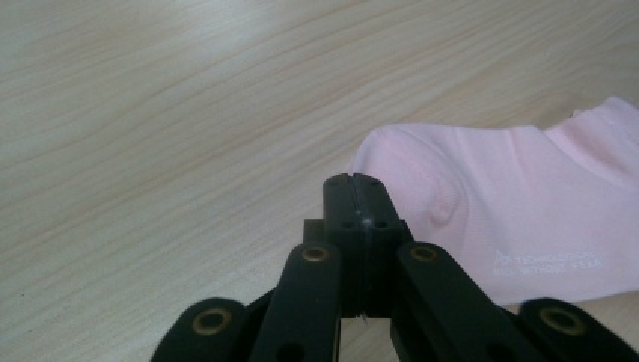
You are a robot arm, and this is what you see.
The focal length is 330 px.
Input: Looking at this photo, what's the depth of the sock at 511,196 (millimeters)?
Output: 140 millimeters
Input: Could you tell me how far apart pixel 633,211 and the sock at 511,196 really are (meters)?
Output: 0.047 meters
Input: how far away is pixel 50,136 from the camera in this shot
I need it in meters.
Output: 0.148 meters
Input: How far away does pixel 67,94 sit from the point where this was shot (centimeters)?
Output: 15.6 centimeters
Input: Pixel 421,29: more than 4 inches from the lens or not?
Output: yes
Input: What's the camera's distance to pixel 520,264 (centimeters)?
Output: 12.1 centimeters
